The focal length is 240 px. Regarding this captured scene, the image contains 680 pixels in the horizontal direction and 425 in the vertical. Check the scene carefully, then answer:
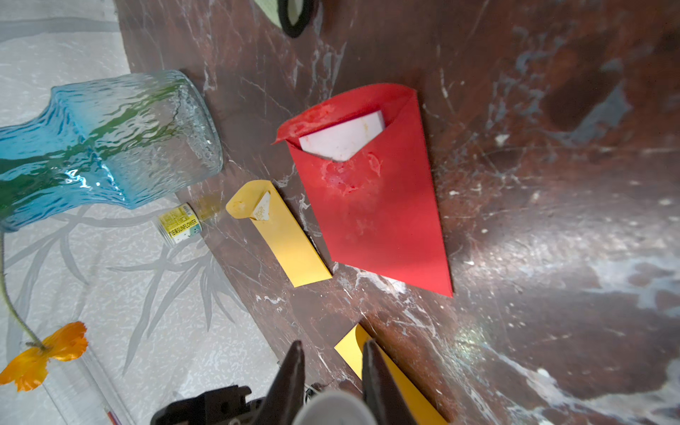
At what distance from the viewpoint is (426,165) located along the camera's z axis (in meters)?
0.117

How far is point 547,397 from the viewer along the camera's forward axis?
13.1cm

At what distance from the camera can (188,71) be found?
0.264m

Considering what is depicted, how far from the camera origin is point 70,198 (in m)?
0.231

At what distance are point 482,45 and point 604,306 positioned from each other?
0.349 feet

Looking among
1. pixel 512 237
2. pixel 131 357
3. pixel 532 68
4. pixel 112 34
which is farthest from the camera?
pixel 131 357

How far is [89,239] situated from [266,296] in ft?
1.772

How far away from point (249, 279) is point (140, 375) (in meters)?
0.414

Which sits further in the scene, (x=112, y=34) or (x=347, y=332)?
(x=112, y=34)

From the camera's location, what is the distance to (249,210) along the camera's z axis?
0.961 ft

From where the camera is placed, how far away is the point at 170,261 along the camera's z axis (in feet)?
2.301

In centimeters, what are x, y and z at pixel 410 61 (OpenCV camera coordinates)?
(3.4, -6.2, 10.5)

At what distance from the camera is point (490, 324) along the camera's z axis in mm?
136

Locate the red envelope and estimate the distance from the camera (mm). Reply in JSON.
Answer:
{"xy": [372, 205], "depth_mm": 154}

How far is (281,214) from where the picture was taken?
10.01 inches

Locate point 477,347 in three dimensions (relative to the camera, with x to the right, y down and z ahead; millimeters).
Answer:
(92, 78, 151)

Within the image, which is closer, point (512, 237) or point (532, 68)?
point (532, 68)

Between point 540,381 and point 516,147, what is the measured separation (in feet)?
0.403
